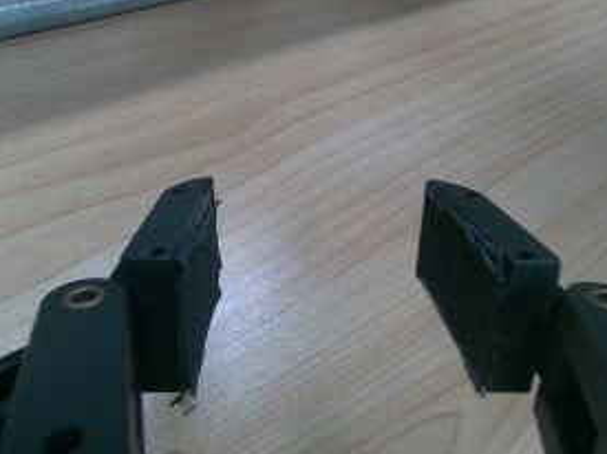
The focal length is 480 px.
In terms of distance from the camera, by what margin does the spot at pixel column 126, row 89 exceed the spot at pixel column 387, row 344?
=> approx. 2.6 centimetres
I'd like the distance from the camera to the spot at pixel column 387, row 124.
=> approx. 20.5 centimetres
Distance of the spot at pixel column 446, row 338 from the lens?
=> approx. 16.0 centimetres
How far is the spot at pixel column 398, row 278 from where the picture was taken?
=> approx. 16.6 centimetres
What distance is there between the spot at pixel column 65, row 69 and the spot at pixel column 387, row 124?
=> approx. 12.9 centimetres
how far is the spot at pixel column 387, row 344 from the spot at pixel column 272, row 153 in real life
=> approx. 8.1 centimetres
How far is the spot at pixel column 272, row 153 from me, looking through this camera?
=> approx. 18.1 centimetres
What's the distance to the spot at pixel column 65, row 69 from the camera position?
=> approx. 17.6 centimetres
